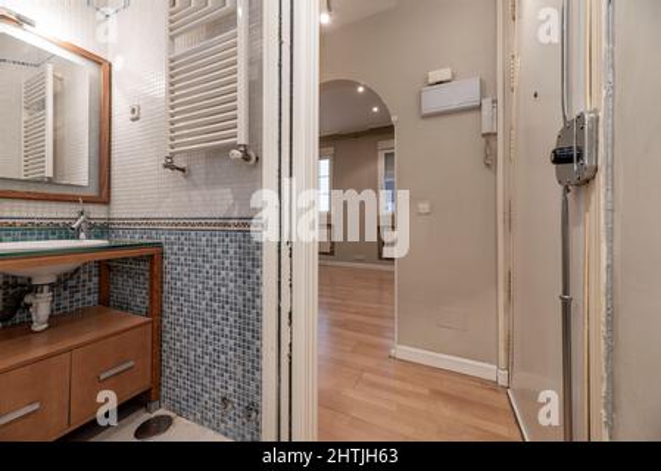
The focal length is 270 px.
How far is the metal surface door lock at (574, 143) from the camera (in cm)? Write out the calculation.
Opposite edges: (577, 114), (577, 186)
Real span ≈ 17.2 cm
Span in the image = 186 − 114 = 72 px
Distance = focal length × real span ÷ span in the image = 270 × 17.2 ÷ 72 = 64.5 cm
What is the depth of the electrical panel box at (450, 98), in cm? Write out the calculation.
Opposite edges: (420, 102), (481, 91)
Real span ≈ 40.7 cm
Span in the image = √((481 − 420)² + (102 − 91)²) = 62 px
Distance = focal length × real span ÷ span in the image = 270 × 40.7 ÷ 62 = 177.2 cm
